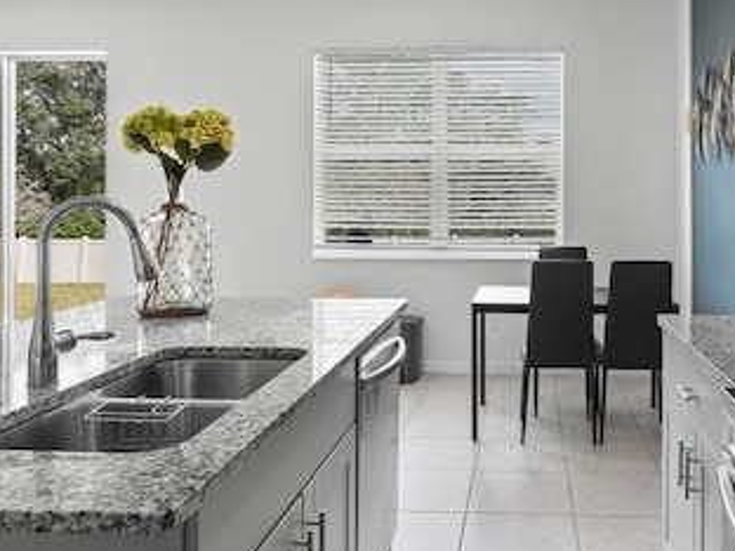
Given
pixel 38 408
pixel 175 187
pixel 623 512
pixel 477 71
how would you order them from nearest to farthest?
pixel 38 408 < pixel 175 187 < pixel 623 512 < pixel 477 71

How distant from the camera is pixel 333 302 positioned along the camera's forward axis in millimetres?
2843

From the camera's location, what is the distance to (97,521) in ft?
3.39

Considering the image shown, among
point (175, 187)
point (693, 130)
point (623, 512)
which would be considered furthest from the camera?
point (693, 130)

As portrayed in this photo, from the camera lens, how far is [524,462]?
3.77 metres

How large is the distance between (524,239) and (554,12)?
1.55 metres

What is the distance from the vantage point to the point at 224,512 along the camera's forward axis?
4.11ft

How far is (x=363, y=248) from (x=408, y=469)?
7.60 ft

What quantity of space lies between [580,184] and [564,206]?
0.18 metres

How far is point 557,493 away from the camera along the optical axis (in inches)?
133

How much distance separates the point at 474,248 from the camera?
566cm

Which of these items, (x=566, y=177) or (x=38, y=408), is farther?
(x=566, y=177)

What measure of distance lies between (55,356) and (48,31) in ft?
16.4

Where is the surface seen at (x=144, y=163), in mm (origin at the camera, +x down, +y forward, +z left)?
(-795, 6053, 1514)

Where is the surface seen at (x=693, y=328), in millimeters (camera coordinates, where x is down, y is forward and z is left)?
(150, 2195, -899)

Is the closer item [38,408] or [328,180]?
[38,408]

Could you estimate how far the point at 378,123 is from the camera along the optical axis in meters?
5.71

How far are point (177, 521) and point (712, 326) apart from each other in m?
1.69

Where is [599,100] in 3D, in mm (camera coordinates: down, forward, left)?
(-1182, 5353, -1563)

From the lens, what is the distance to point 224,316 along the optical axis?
8.49 feet

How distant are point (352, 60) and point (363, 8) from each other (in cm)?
36

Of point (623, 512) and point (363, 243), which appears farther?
point (363, 243)

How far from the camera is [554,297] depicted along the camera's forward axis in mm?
4045
